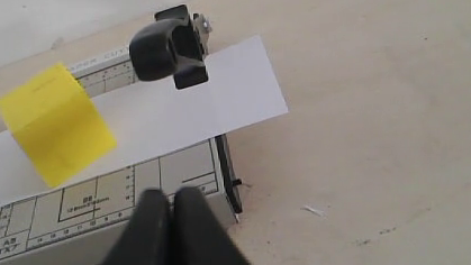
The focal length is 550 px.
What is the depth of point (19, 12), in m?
0.684
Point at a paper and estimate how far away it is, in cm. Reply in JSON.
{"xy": [187, 109], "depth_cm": 43.9}
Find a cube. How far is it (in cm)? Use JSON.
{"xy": [54, 121], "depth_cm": 40.2}
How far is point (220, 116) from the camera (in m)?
0.417
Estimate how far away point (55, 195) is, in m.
0.417
